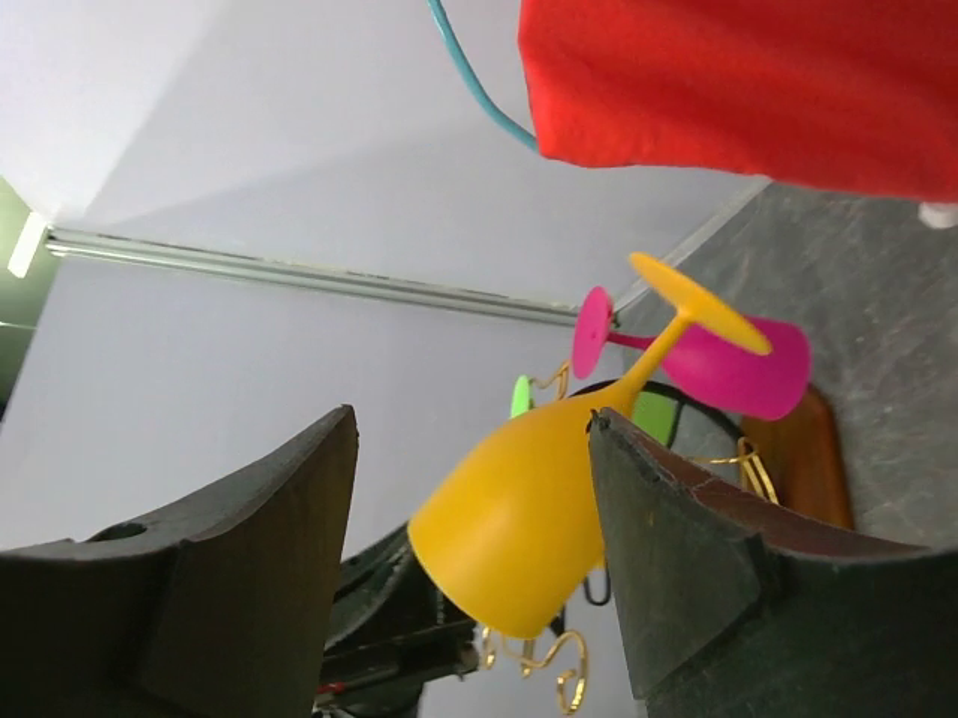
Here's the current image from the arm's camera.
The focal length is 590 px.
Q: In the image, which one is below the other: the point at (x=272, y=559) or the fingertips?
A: the point at (x=272, y=559)
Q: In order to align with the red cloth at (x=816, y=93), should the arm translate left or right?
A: right
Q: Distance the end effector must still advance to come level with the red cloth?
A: about 7.8 inches
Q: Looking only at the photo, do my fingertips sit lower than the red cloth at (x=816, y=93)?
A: yes
